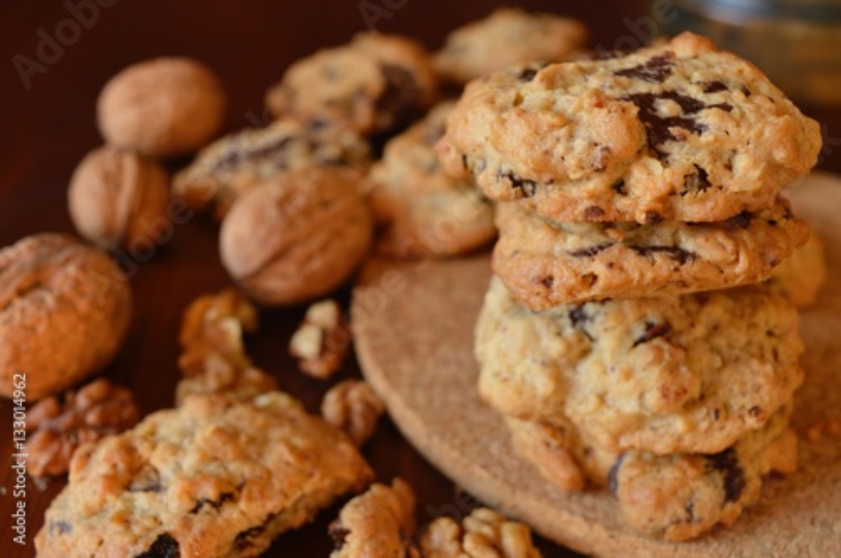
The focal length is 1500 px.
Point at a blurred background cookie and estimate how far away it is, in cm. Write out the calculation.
Location: (264, 160)
Edge pixels: (174, 185), (360, 136)
Size in pixels = sqrt((360 - 174)**2 + (185 - 136)**2) = 192 px
Physical size ~ 5.1 cm
Depth = focal length * physical size / size in pixels = 1500 * 5.1 / 192 = 39.8 cm
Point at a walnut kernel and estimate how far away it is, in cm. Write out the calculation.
Location: (322, 340)
Edge pixels: (315, 377), (328, 300)
Size in pixels = sqrt((328 - 315)**2 + (377 - 300)**2) = 78 px
Physical size ~ 1.9 cm
Depth = focal length * physical size / size in pixels = 1500 * 1.9 / 78 = 36.5 cm
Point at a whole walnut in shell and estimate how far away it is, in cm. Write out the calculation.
Location: (296, 236)
Edge pixels: (231, 274), (360, 195)
Size in pixels = sqrt((360 - 231)**2 + (274 - 195)**2) = 151 px
Physical size ~ 3.7 cm
Depth = focal length * physical size / size in pixels = 1500 * 3.7 / 151 = 36.8 cm
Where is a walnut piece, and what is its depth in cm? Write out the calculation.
Location: (76, 424)
Edge pixels: (29, 452), (130, 392)
Size in pixels = sqrt((130 - 29)**2 + (452 - 392)**2) = 117 px
Physical size ~ 2.6 cm
Depth = focal length * physical size / size in pixels = 1500 * 2.6 / 117 = 33.3 cm
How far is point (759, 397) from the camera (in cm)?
29.9
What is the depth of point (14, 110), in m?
0.446
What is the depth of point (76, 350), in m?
0.336
